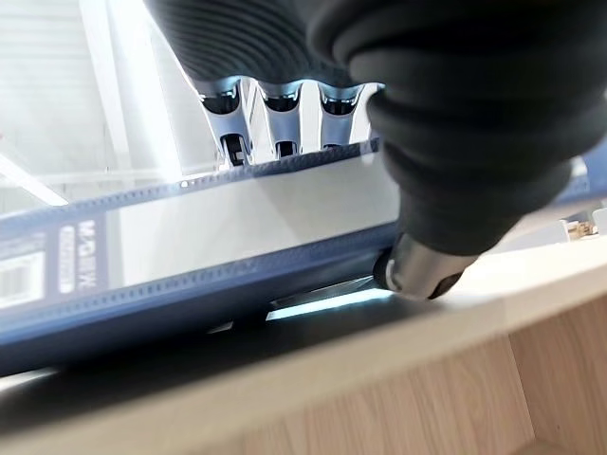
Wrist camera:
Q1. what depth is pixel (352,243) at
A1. Approx. 10 centimetres.

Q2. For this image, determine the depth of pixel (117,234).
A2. Approx. 10 centimetres.

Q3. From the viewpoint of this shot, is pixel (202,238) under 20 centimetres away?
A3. Yes.

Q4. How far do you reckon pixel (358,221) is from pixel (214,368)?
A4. Approx. 7 centimetres.

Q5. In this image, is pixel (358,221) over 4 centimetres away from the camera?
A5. Yes.

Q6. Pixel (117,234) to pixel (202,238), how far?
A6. Approx. 3 centimetres.

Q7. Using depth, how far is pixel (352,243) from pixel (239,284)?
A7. Approx. 4 centimetres.

